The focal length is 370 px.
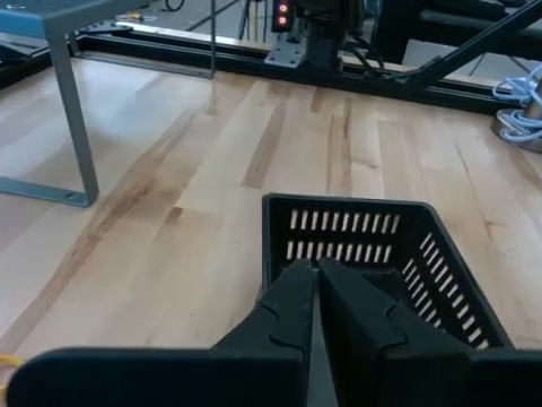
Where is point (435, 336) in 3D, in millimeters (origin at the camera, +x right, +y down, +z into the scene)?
(28, 23, 61)

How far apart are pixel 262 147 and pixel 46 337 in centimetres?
25.1

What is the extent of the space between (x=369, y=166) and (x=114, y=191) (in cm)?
23.9

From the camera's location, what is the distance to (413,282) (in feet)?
0.755

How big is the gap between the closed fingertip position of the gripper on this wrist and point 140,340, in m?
0.137

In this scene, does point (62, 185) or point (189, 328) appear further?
point (62, 185)

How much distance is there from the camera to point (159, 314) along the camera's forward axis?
215mm

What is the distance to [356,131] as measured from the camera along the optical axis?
0.430 m

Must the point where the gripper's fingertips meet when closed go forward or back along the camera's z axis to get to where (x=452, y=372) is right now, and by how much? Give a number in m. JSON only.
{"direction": "back", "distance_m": 0.069}

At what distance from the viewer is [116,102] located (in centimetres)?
43.7

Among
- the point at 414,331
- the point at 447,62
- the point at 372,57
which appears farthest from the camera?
the point at 372,57

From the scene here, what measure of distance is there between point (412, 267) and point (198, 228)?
15.5cm

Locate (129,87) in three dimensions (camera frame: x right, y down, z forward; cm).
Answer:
(-18.1, -14.8, 47.3)

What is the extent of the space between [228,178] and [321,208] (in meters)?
0.127

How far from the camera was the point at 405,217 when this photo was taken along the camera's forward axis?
23.4cm

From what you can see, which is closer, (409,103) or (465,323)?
(465,323)

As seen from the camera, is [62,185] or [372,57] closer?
[62,185]

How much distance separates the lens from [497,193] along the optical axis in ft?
1.148

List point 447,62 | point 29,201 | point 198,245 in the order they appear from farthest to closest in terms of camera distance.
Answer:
point 447,62 → point 29,201 → point 198,245

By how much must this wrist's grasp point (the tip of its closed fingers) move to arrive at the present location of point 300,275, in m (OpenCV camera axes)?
(-0.006, -0.002, -0.017)

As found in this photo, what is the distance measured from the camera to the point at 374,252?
247mm

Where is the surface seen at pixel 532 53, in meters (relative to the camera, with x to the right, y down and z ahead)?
(0.539, -0.309, 0.732)

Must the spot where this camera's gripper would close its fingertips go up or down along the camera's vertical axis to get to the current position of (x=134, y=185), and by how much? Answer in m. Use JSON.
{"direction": "up", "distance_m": 0.035}

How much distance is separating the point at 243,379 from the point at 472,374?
0.023 meters

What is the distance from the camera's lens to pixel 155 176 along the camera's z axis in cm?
32.6

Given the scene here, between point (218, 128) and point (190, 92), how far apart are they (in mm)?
103

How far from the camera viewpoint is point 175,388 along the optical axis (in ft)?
0.118
